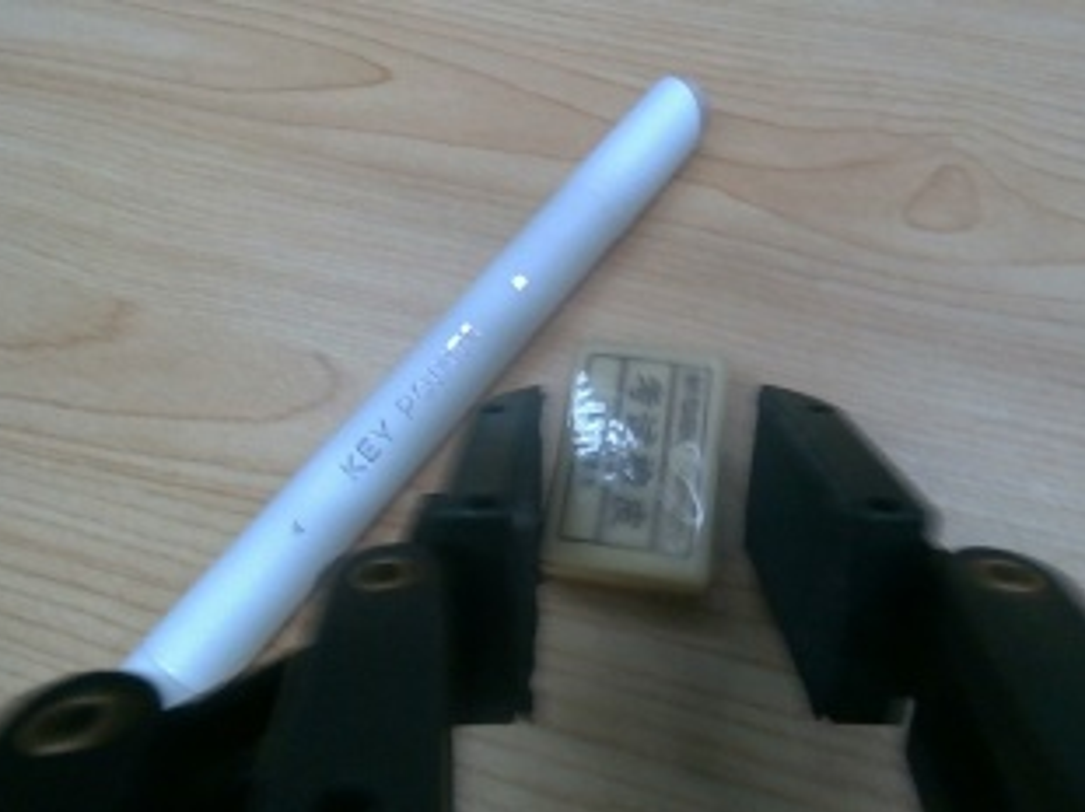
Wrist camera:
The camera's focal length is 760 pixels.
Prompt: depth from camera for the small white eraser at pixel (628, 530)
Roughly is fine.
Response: 10 cm

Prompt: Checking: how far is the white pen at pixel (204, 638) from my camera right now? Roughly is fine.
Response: 10 cm

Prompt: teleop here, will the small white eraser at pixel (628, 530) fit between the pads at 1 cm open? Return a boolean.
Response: False

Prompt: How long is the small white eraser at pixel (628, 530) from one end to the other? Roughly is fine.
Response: 3 cm

